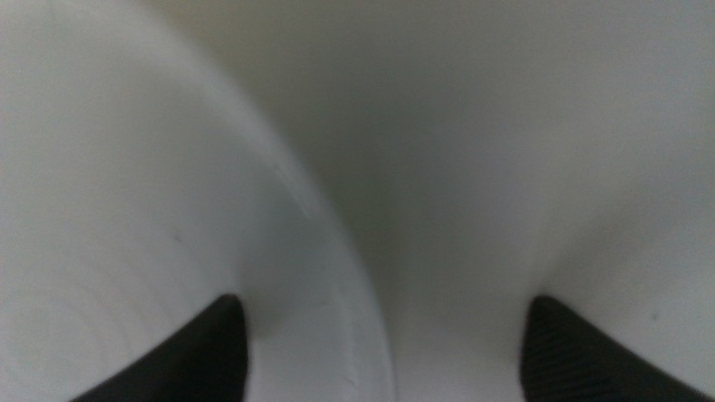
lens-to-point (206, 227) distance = 0.12 metres.
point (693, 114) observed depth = 0.10 metres.
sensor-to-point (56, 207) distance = 0.12 metres.
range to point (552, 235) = 0.11 metres.
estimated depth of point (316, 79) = 0.11 metres.
